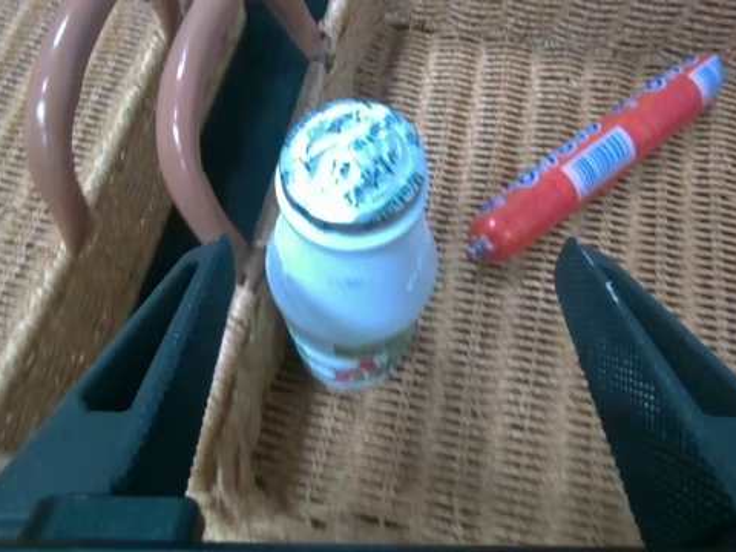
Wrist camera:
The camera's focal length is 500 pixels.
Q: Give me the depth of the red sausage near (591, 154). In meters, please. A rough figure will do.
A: 0.24 meters.
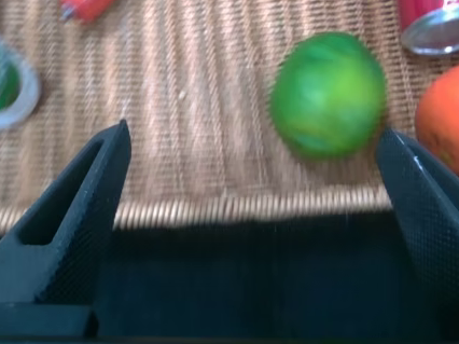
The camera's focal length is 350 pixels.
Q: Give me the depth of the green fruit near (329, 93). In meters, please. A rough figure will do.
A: 0.19 meters.
